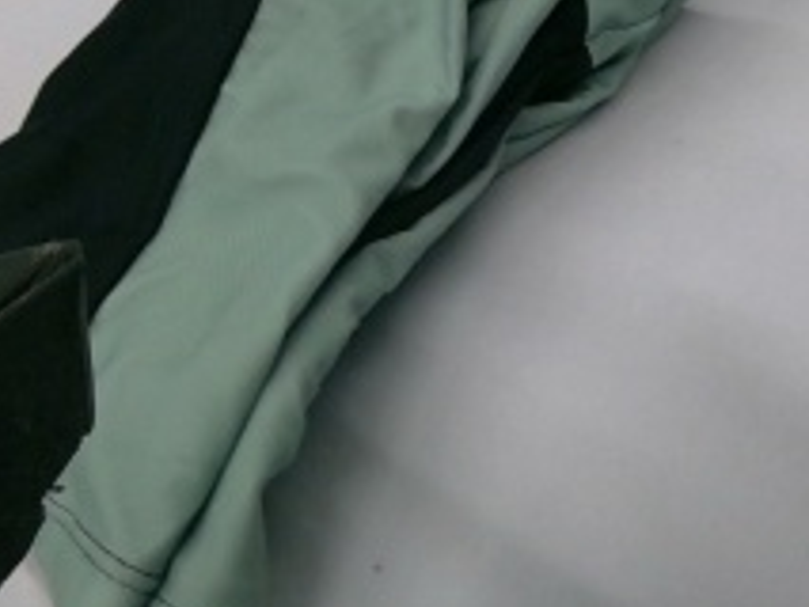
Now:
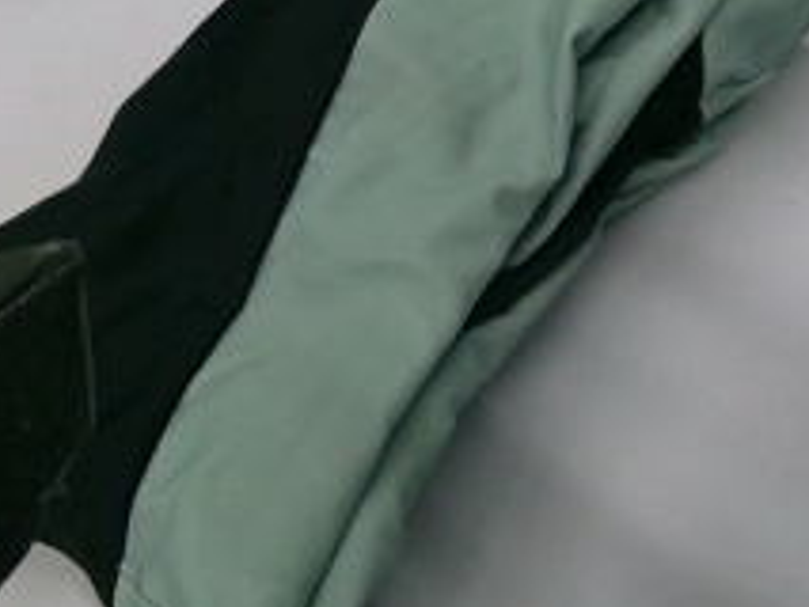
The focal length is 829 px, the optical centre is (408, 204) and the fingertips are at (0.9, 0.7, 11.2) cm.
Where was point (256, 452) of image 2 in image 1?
[165, 351]
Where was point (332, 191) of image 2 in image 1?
[243, 120]
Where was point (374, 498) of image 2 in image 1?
[277, 383]
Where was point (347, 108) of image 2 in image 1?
[257, 47]
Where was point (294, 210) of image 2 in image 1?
[207, 141]
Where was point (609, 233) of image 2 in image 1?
[511, 172]
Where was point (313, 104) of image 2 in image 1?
[226, 43]
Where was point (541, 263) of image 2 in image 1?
[441, 185]
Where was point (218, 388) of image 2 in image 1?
[131, 303]
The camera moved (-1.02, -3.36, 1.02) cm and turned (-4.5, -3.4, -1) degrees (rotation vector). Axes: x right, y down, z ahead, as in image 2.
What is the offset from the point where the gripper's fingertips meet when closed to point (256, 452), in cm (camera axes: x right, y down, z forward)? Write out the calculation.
Same point in image 1: (165, 351)
Lens distortion: small
Without the rotation = (165, 351) rotated by (4.5, 3.4, 1) degrees = (218, 279)
Parallax in y = 279 - 452 = -173 px
Pixels from centre = 279 - 204 = 75 px
Depth = (focal length * move down - pixels from centre * move ahead) / parallax = (829 * (-3.36) - 75 * 1.02) / (-173) = (-2785.44 - 76.5) / (-173) = -2861.94 / (-173) = 16.5 cm
Right of the camera = (x - centre x) * depth / focal length = (256 - 408) * 16.5 / 829 = -3.0 cm
Down from the camera = (y - centre y) * depth / focal length = (452 - 204) * 16.5 / 829 = 4.9 cm
From the fingertips = (right, down, depth) - fingertips = (-3.0, 4.9, 16.5) - (0.9, 0.7, 11.2) = (-3.9, 4.2, 5.3) cm
Is that point where the fingertips would close? no
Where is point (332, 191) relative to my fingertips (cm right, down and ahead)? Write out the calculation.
Same point in image 1: (243, 120)
Lens distortion: small
Without the rotation = (243, 120) rotated by (4.5, 3.4, 1) degrees = (294, 52)
Parallax in y = 52 - 191 = -139 px
Pixels from centre = 52 - 204 = -152 px
Depth = (focal length * move down - pixels from centre * move ahead) / parallax = (829 * (-3.36) - (-152) * 1.02) / (-139) = (-2785.44 - (-155.04)) / (-139) = -2630.4 / (-139) = 18.9 cm
Right of the camera = (x - centre x) * depth / focal length = (332 - 408) * 18.9 / 829 = -1.7 cm
Down from the camera = (y - centre y) * depth / focal length = (191 - 204) * 18.9 / 829 = -0.3 cm
From the fingertips = (right, down, depth) - fingertips = (-1.7, -0.3, 18.9) - (0.9, 0.7, 11.2) = (-2.6, -1.0, 7.7) cm
Is that point where the fingertips would close? no
